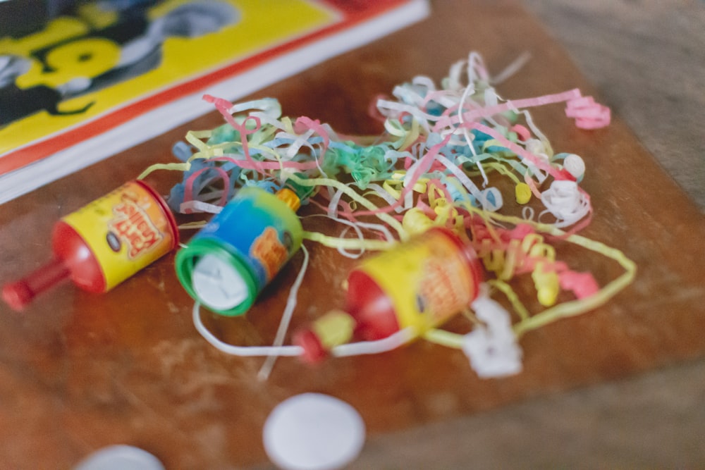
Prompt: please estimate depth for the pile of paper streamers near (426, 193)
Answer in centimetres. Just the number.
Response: 28

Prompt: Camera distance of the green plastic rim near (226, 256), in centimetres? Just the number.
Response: 24

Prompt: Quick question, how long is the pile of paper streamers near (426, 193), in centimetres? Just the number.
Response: 14

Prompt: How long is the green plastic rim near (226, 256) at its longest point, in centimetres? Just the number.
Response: 2

